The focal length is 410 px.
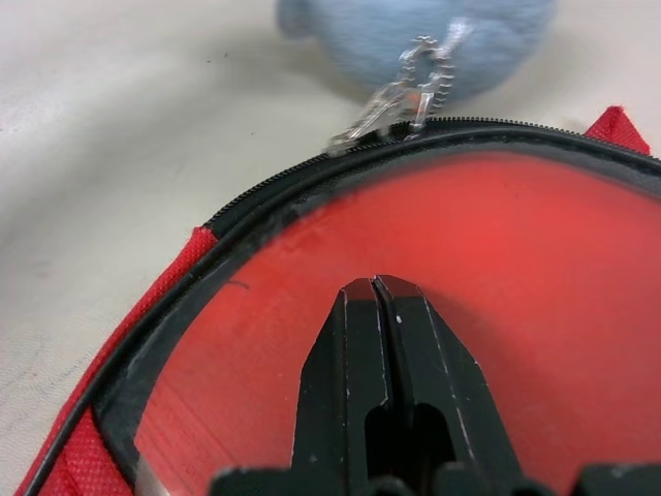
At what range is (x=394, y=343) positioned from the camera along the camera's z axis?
0.07 m

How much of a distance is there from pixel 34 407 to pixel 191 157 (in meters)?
0.11

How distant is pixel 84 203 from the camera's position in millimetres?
173

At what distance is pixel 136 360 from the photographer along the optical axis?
3.89 inches

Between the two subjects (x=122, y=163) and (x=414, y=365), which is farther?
(x=122, y=163)

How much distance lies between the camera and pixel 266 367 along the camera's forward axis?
0.10 meters

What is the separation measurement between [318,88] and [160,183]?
0.08m

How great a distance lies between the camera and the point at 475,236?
0.11 m

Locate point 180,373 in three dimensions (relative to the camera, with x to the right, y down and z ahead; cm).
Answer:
(-3.5, 3.0, 9.7)

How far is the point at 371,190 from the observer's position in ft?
0.39

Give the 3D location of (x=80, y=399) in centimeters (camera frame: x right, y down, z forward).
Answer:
(-5.7, 3.5, 9.4)

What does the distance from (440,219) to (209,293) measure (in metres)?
0.07

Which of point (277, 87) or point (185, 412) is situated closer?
point (185, 412)

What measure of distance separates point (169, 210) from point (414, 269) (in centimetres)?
10.3

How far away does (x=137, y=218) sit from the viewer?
162 millimetres

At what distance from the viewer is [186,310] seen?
105mm

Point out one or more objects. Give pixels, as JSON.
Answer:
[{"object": "little metal chain", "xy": [409, 88]}]

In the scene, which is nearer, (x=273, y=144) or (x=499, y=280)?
(x=499, y=280)
